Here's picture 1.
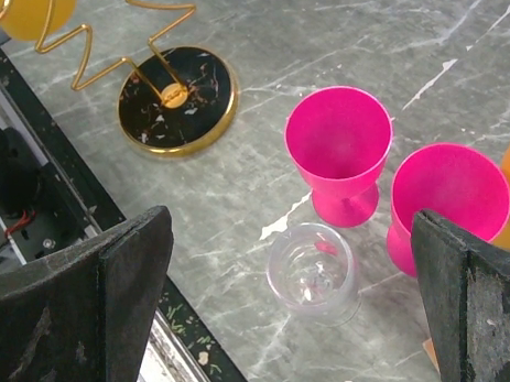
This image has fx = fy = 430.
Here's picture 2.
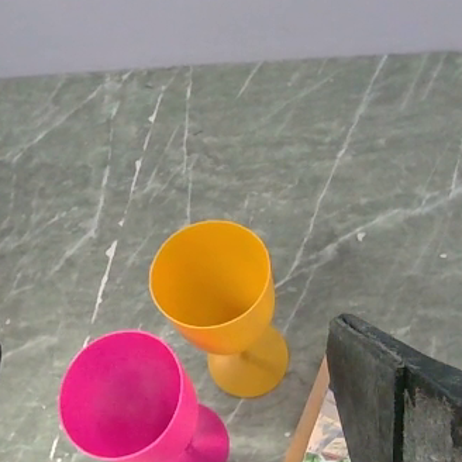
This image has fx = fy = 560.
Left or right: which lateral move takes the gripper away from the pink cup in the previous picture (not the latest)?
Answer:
left
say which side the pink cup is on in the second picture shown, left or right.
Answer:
left
